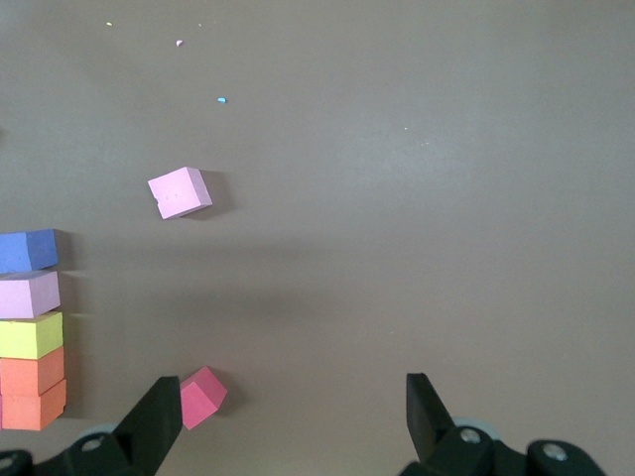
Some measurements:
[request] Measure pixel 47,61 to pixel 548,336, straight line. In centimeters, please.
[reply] 91.5
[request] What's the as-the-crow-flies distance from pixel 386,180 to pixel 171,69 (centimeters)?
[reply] 37.7
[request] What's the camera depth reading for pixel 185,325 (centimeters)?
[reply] 64.4
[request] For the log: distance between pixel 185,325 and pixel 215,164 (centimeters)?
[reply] 27.4
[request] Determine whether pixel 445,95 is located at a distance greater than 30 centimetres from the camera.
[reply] yes
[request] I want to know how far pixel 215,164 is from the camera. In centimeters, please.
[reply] 60.9
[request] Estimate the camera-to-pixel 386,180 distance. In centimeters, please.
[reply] 60.2
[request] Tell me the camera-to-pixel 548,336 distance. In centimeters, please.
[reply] 62.3
